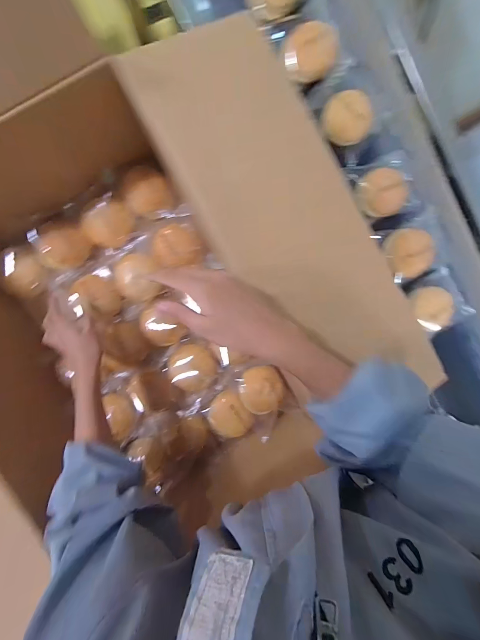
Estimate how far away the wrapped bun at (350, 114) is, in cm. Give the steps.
Endpoints: (347, 90), (347, 146)
Real size ≈ 11.4 cm
Size in pixels = 146 - 90 = 56 px
Focal length ≈ 280 px
Distance = focal length × real size / size in pixels = 280 × 11.4 / 56 = 57.0 cm
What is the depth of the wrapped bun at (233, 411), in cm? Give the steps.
Endpoints: (216, 396), (244, 436)
Real size ≈ 10.3 cm
Size in pixels = √((244 - 216)² + (436 - 396)²) = 49 px
Distance = focal length × real size / size in pixels = 280 × 10.3 / 49 = 58.9 cm
